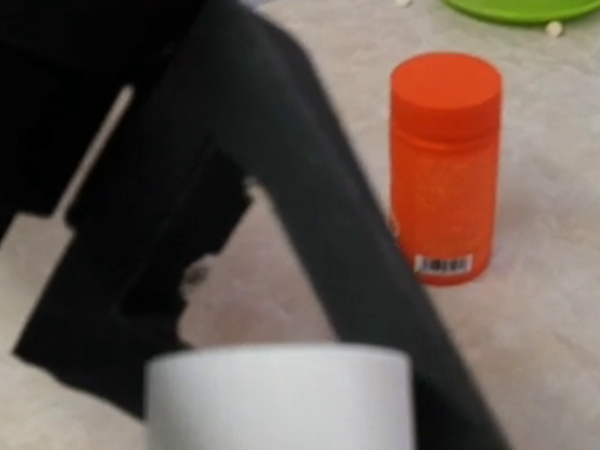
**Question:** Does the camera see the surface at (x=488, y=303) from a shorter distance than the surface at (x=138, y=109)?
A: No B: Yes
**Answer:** A: No

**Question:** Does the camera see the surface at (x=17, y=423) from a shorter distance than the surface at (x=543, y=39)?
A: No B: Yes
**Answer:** B: Yes

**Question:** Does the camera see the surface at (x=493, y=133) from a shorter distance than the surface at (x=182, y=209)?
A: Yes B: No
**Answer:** B: No

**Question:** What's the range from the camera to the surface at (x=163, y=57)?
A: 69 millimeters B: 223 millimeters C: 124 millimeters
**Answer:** C: 124 millimeters

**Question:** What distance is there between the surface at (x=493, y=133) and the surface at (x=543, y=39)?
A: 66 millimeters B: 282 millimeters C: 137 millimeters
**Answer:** B: 282 millimeters

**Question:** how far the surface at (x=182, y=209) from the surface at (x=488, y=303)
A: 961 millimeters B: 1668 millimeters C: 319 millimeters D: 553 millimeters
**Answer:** C: 319 millimeters

